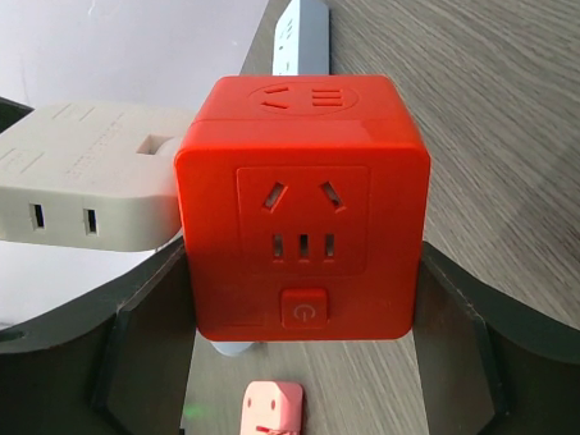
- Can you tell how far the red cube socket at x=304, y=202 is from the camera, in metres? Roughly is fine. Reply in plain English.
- The red cube socket at x=304, y=202 sits 0.12 m from the camera.
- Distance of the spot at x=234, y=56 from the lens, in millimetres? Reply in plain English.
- The depth of the spot at x=234, y=56 is 613 mm.
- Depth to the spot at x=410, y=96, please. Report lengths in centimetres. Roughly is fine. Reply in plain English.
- In this image, the depth of the spot at x=410, y=96 is roughly 25 cm.
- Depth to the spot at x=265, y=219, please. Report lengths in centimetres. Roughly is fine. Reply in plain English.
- The spot at x=265, y=219 appears at a camera distance of 12 cm.
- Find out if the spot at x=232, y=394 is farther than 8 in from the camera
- yes
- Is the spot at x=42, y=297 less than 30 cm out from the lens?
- no
